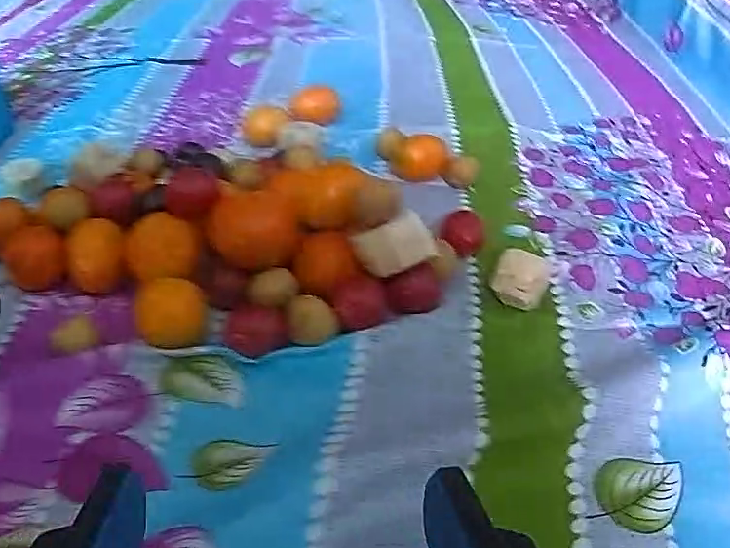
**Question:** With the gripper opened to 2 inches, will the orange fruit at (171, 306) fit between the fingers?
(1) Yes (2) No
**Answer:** (1) Yes

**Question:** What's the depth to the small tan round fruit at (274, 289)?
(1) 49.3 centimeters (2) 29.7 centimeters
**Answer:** (2) 29.7 centimeters

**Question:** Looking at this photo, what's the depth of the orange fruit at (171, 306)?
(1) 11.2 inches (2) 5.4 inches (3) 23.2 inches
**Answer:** (1) 11.2 inches

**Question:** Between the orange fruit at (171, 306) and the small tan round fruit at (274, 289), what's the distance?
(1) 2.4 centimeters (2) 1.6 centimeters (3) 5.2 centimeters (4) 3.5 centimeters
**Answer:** (3) 5.2 centimeters

